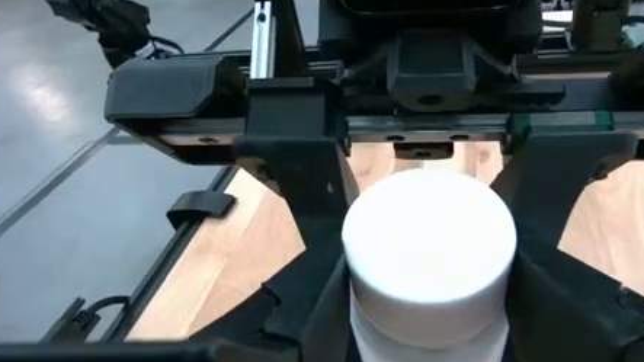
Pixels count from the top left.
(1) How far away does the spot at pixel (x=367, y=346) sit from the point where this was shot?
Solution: 0.106 meters
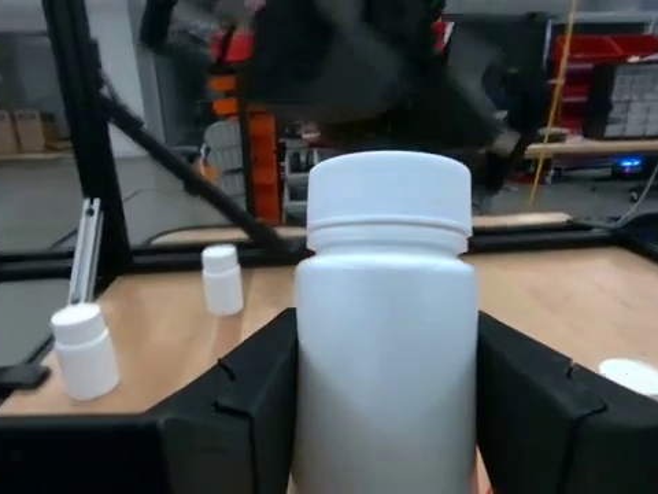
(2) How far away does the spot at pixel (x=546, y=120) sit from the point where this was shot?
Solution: 0.213 meters
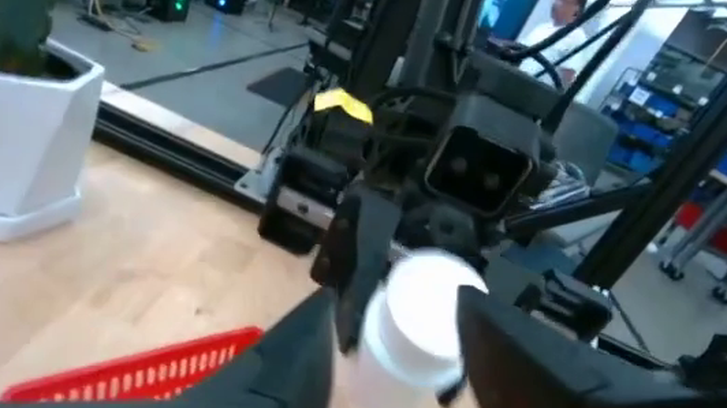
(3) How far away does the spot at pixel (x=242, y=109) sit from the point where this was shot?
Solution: 3.330 meters
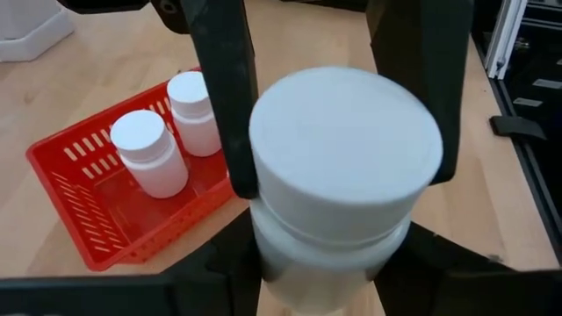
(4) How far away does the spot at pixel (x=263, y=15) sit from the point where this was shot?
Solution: 0.409 meters
